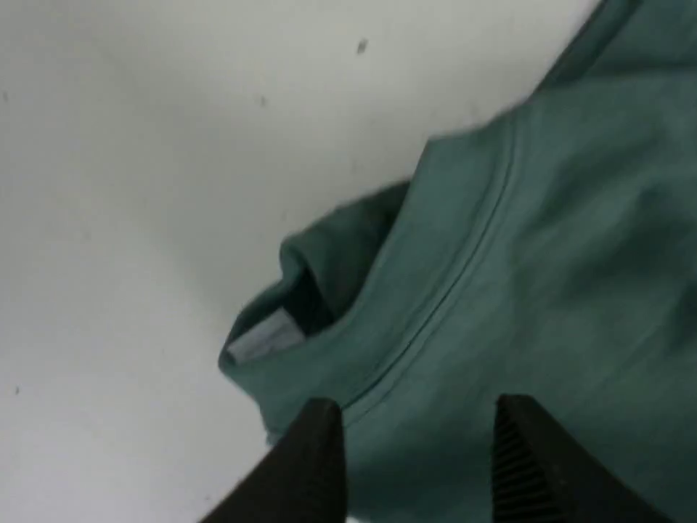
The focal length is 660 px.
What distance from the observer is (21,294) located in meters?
0.331

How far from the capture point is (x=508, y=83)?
0.245m

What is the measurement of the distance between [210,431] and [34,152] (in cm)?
18.3

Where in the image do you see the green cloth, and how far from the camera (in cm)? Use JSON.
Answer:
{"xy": [643, 240], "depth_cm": 20.0}

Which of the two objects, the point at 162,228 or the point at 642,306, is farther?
the point at 162,228

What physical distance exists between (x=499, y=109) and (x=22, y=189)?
0.245 m

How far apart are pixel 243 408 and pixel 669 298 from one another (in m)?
0.160

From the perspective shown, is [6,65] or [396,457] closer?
[396,457]

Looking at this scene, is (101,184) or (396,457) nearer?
(396,457)

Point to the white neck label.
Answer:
(266, 337)

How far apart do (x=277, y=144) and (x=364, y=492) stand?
0.480 feet

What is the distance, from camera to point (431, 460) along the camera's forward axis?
22.0cm

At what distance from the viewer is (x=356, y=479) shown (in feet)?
0.753

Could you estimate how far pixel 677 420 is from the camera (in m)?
0.193

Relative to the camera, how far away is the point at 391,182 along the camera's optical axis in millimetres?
255

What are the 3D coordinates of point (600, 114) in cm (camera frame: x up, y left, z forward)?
(4.6, -7.9, 20.4)

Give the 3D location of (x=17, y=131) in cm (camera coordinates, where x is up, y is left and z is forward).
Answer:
(6.8, 17.3, 36.1)

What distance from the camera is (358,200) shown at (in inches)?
9.54

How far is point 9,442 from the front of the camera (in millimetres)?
314
